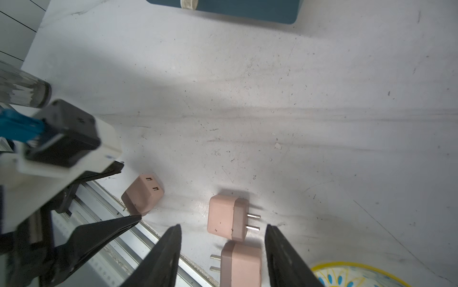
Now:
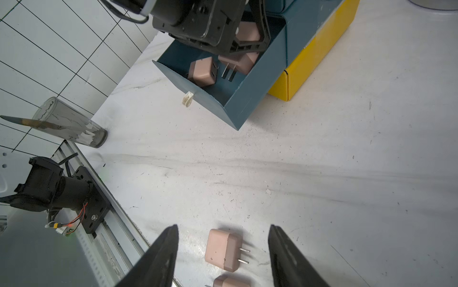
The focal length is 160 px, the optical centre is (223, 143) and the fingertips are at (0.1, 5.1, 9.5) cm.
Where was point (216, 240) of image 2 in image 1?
[220, 210]
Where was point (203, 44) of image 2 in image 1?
out of view
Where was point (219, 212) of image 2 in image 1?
[218, 175]
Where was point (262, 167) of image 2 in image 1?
[268, 115]
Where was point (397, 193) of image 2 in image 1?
[440, 134]
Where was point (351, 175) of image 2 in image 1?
[384, 117]
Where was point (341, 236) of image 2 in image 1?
[366, 189]
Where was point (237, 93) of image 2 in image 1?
out of view
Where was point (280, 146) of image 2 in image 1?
[292, 86]
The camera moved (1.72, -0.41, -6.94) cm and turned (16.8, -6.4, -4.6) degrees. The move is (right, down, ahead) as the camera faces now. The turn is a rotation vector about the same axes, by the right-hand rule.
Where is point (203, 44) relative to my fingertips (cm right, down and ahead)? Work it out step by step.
In image 1: out of view, so can't triangulate
Estimated depth ≈ 16.6 cm
Right of the camera ≈ -2.0 cm
Down from the camera ≈ -9.5 cm
From the fingertips = (right, down, depth) − fingertips = (-2.0, -9.5, 16.6) − (0.1, 5.1, 9.5) = (-2.1, -14.6, 7.1) cm
Between the fingers? no
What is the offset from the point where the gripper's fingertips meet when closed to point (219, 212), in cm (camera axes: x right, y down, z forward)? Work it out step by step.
In image 1: (218, 175)
Lens distortion: small, but non-square pixels can throw off triangulation
Estimated depth ≈ 27.1 cm
Right of the camera ≈ -0.6 cm
Down from the camera ≈ 10.9 cm
From the fingertips = (right, down, depth) − fingertips = (-0.6, 10.9, 27.1) − (0.1, 5.1, 9.5) = (-0.7, 5.8, 17.6) cm
Between the fingers? no
